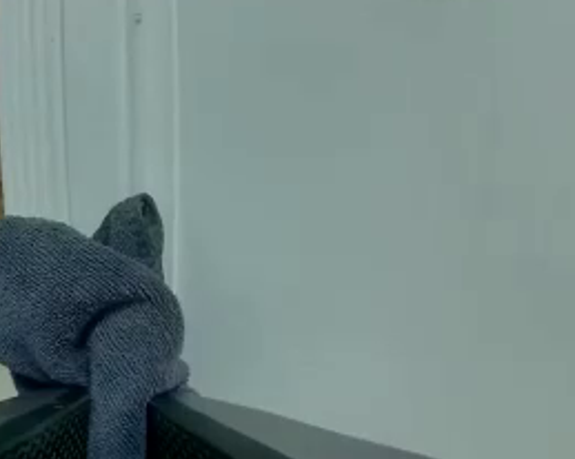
Give me the depth of the spot at pixel (x=72, y=162). It's 11.0 cm away.
Estimate the real-world distance between the spot at pixel (x=136, y=136) and the spot at pixel (x=85, y=364). Around 7.8 cm, point to point.
the spot at pixel (x=85, y=364) further than 5 cm from cam
(Y/N) Y.
